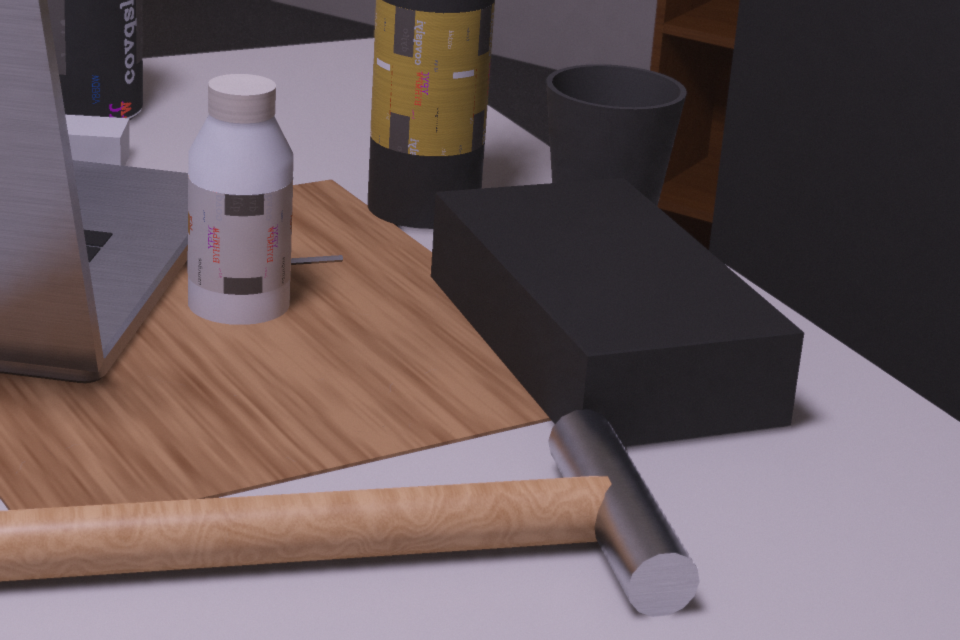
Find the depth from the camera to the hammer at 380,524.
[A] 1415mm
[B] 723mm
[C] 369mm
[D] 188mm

[B]

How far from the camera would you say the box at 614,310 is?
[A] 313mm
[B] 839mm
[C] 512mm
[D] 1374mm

[B]

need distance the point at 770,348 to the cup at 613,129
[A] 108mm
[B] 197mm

[B]

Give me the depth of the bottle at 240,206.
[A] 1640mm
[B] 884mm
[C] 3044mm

[B]

